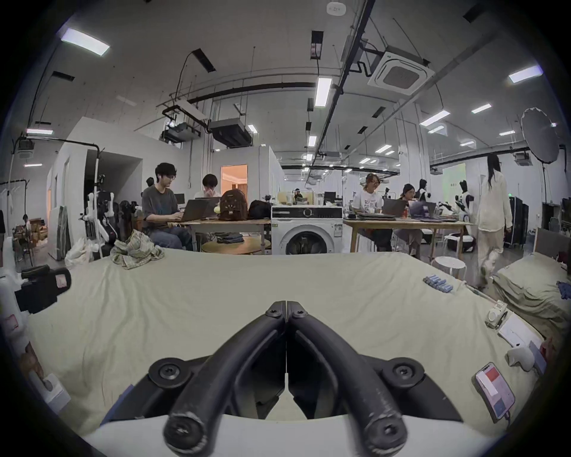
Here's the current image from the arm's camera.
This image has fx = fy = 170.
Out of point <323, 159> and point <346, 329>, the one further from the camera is point <323, 159>.
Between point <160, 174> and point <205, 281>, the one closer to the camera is point <205, 281>.
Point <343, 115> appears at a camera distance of 6.14 m.
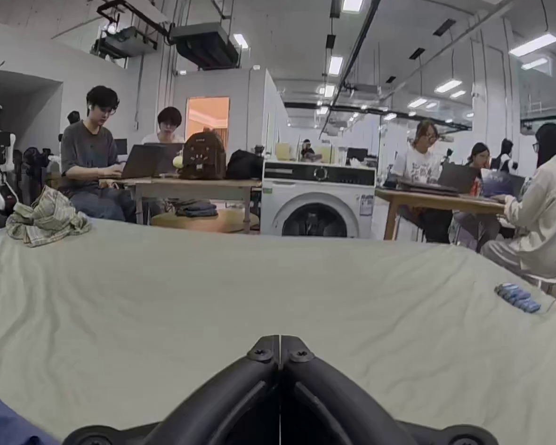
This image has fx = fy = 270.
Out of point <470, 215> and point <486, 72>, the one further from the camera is point <486, 72>.
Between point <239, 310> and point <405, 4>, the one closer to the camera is point <239, 310>.
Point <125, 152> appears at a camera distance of 5.05 m.
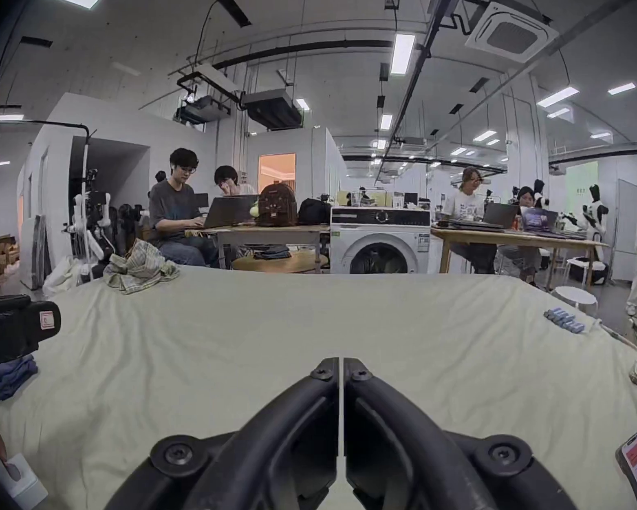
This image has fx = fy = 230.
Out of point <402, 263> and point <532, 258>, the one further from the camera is point <532, 258>.
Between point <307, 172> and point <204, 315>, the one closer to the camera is point <204, 315>.
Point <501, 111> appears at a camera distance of 4.35 m.
